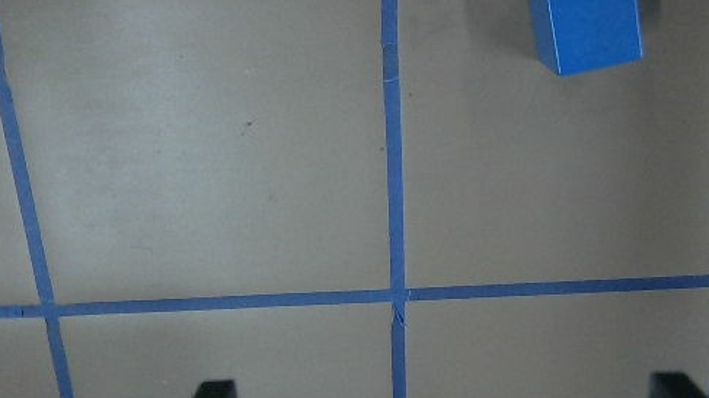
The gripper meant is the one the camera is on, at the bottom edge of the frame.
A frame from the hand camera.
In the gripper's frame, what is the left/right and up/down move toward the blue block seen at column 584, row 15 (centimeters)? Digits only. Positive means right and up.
(9.5, 10.6)

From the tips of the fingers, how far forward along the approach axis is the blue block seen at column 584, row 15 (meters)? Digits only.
0.227

